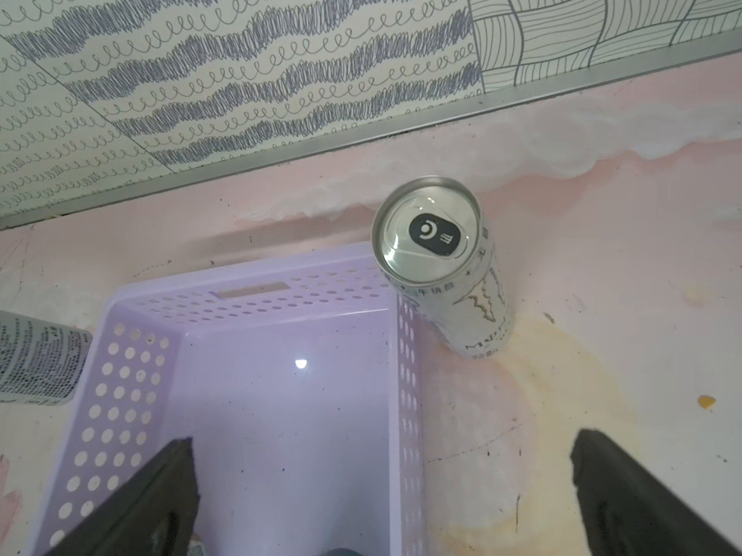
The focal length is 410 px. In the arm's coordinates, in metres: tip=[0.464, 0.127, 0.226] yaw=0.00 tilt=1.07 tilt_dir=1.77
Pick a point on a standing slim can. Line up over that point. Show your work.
Standing slim can: pixel (439, 259)
Spot straight below the gripper: (489, 488)
Offset right in the image ~ 0.005 m (measured parallel to the ground, though from here the point appears left of the landing spot)
Offset up in the image ~ 0.078 m
Image right, in the arm's axes = (cos(yaw), sin(yaw)) = (cos(0.00), sin(0.00)) = (1.000, 0.000)
Image up, in the arm's axes = (-sin(yaw), cos(yaw)) = (0.000, 1.000)
Move = offset right * image right + offset up * image up = 0.005 * (1.000, 0.000) + 0.078 * (0.000, 1.000) = (0.005, 0.078) m
New position = tip + move = (0.464, 0.127) + (0.005, 0.078) = (0.469, 0.205) m
Length of the move = sqrt(0.005**2 + 0.078**2) = 0.078 m
Already lined up (within 0.02 m)? 0.078 >= 0.02, so no
